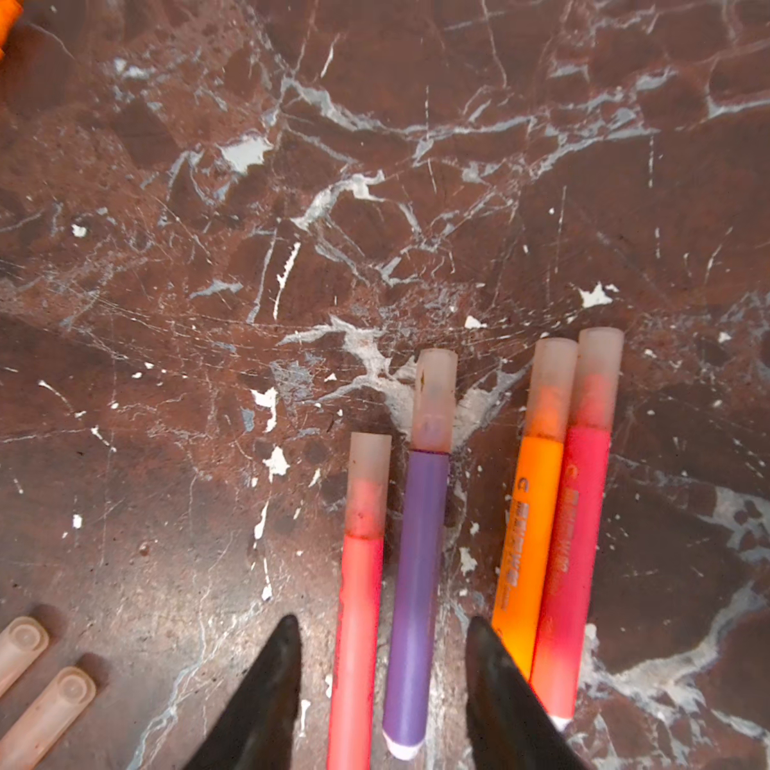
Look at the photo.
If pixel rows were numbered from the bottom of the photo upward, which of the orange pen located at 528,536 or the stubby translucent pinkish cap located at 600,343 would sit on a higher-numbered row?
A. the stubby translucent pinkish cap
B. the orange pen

A

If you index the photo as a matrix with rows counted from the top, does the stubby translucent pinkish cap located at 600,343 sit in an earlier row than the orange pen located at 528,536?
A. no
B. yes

B

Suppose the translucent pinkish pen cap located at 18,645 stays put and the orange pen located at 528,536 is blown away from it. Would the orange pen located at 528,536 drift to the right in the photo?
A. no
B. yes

B

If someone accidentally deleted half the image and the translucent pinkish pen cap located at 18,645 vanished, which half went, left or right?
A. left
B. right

A

